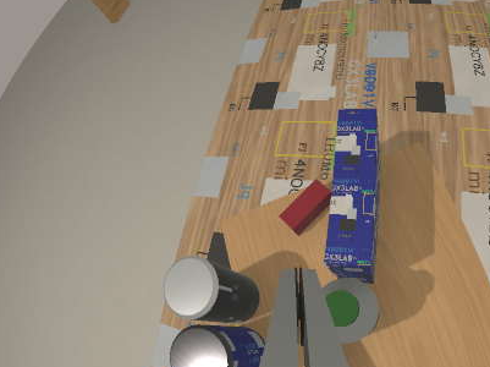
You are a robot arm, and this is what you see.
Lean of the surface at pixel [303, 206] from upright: 89 deg
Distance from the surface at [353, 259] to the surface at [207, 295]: 14.1 centimeters
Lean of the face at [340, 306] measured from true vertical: 90 deg
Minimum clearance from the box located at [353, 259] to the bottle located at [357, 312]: 0.7 centimeters
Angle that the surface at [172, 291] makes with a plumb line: 90 deg
